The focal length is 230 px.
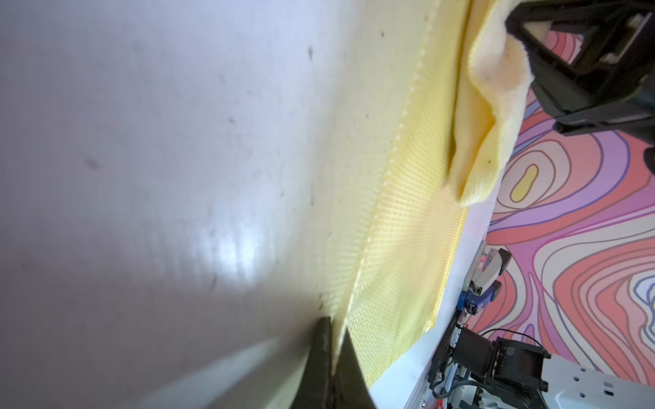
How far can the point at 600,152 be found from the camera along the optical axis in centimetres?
48.4

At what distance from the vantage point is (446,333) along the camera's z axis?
1.374 ft

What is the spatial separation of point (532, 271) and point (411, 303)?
63.2 centimetres

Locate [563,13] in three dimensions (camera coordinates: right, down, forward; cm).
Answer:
(15.8, -12.0, 15.2)

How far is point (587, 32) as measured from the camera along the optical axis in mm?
157

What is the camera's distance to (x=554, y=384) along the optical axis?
329mm

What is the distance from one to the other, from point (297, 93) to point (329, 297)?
7.2 cm

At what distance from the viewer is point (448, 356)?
0.41 meters

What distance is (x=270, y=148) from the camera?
0.167ft

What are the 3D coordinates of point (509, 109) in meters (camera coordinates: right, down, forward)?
(0.102, -0.050, 0.128)

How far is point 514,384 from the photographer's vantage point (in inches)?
14.23

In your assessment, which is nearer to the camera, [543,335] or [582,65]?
[582,65]

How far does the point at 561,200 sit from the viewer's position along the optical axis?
0.54m

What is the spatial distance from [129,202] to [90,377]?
3.0cm

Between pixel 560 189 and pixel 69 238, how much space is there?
2.515 feet

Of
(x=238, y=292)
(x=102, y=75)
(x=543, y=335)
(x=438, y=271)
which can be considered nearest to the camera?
(x=102, y=75)

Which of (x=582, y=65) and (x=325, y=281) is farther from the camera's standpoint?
(x=582, y=65)

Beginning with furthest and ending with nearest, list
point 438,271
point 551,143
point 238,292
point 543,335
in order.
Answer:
point 543,335 > point 551,143 > point 438,271 > point 238,292

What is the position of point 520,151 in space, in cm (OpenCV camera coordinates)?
(47.8, -12.4, 56.9)

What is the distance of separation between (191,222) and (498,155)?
0.554ft

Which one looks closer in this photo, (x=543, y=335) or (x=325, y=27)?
(x=325, y=27)

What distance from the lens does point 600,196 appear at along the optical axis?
1.625 feet

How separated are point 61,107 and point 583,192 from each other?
773 mm
